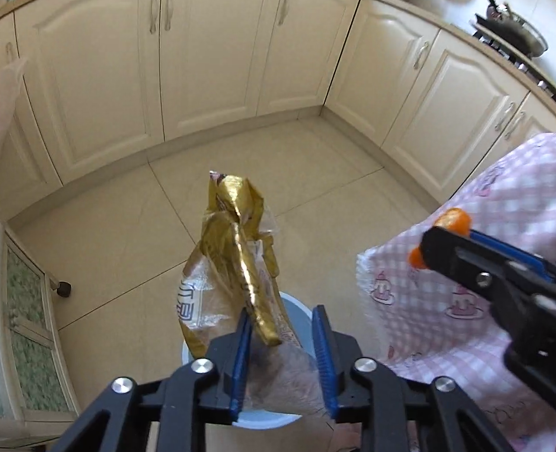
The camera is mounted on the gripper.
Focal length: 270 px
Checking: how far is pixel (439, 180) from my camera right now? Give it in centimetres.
99.7 cm

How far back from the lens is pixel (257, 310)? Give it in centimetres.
10.4 cm

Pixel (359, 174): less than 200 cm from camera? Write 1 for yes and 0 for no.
1

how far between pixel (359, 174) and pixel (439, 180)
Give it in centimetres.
37.0 cm

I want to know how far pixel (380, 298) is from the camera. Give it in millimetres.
393 mm

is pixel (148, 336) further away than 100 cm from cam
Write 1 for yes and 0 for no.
0

